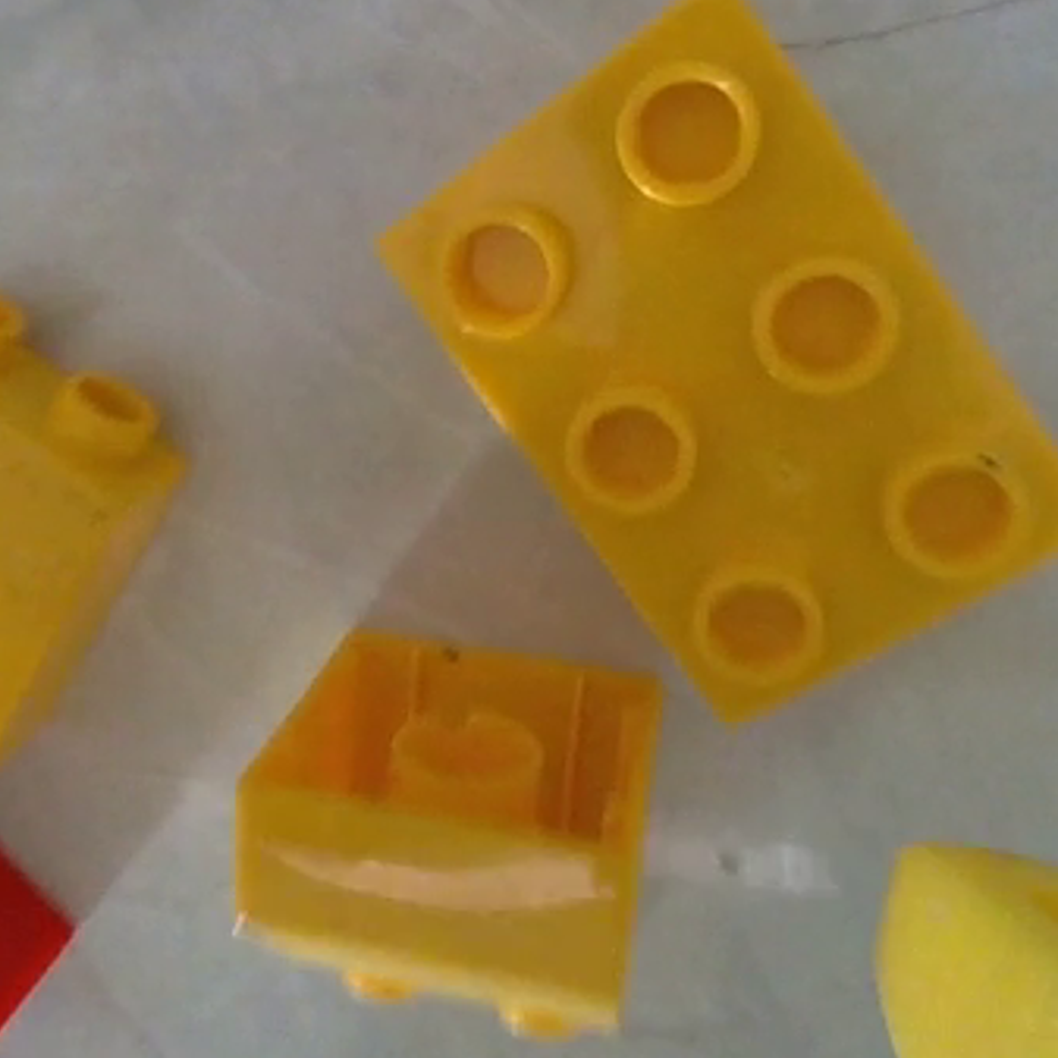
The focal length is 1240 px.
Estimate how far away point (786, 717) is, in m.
0.116
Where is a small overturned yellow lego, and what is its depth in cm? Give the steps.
Location: (444, 830)
Endpoints: (236, 799), (643, 863)
Apparent span = √((643 - 236)² + (863 - 799)²) = 412 px
Physical span ≈ 3.2 cm
Depth = focal length · physical span / apparent span = 1240 · 3.2 / 412 = 9.6 cm
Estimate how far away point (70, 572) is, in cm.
11.4
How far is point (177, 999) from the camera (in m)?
0.144
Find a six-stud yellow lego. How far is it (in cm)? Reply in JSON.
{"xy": [742, 337], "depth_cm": 8.7}
